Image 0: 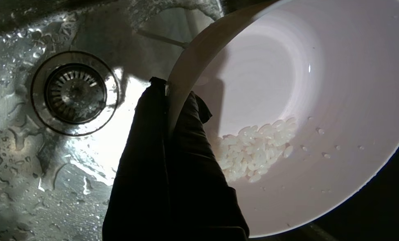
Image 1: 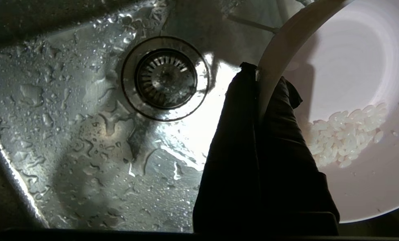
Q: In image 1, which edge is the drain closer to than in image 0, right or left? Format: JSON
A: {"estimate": "right"}
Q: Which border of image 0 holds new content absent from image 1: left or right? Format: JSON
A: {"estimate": "right"}
